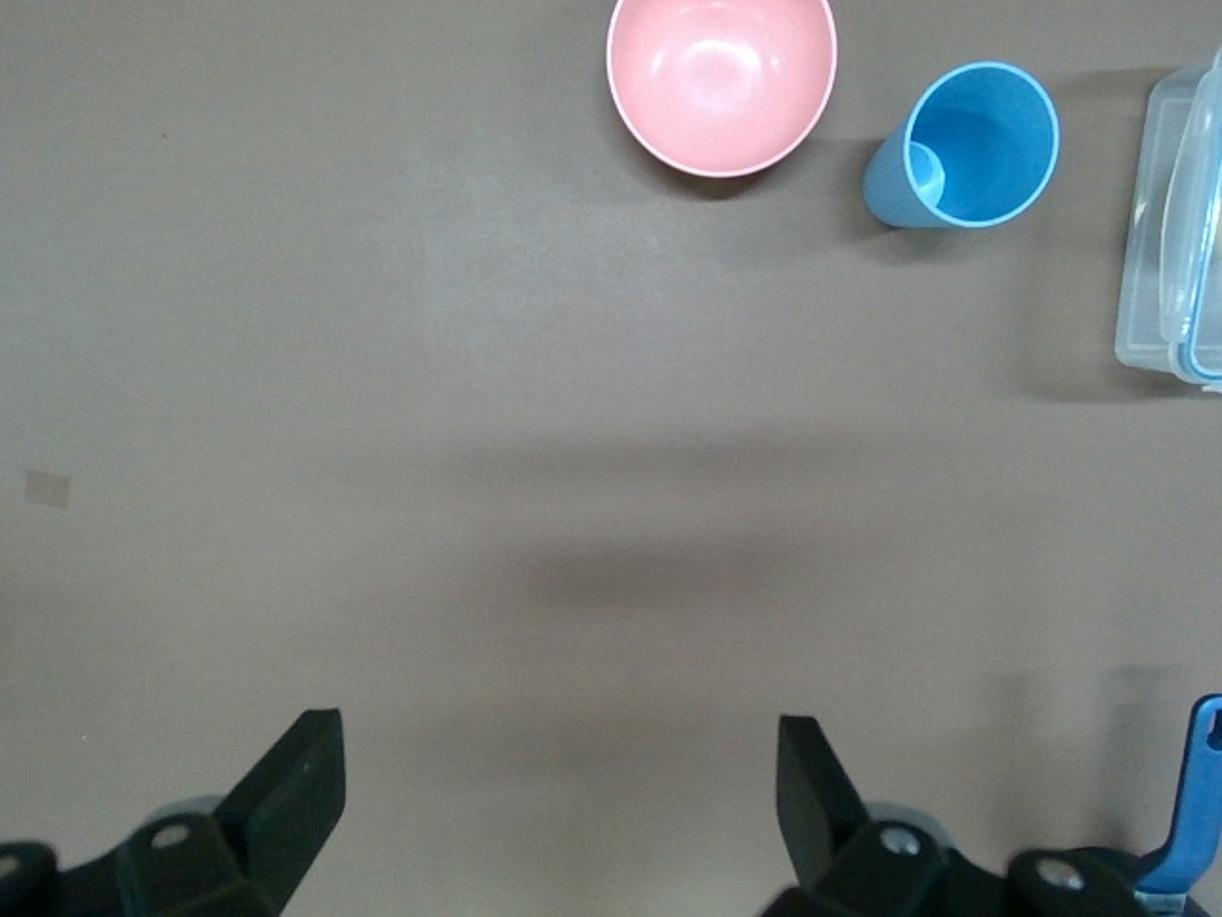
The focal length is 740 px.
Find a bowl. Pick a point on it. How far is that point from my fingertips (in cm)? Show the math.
Where the fingertips would meet: at (567, 730), depth ≈ 16.4 cm
Bowl: at (718, 81), depth ≈ 46.8 cm
Forward = object depth - fingertip depth = 46.8 - 16.4 = 30.4 cm
Right of the fingertips ≈ 7.6 cm
Down from the fingertips ≈ -30.2 cm
Total distance = √(forward² + right² + down²) = √(30.4² + 7.6² + (-30.2)²) = 43.5 cm
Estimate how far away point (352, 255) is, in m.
0.50
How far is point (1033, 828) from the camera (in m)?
0.58
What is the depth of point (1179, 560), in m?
0.54
